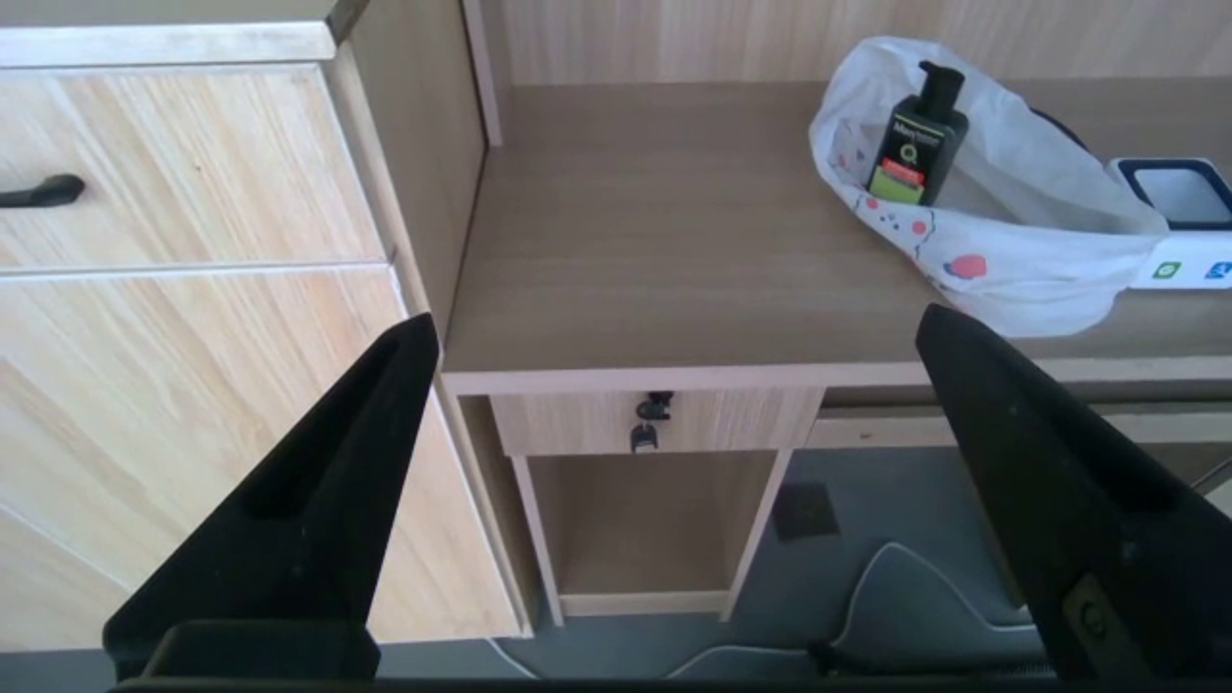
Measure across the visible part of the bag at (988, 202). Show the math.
Real size ~ 33.3 cm
Endpoints: (833, 76), (1111, 302)
Apparent size = sqrt((1111 - 833)**2 + (302 - 76)**2) = 358 px
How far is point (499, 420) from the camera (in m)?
0.57
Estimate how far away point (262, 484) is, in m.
0.08
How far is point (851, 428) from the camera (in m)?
0.60
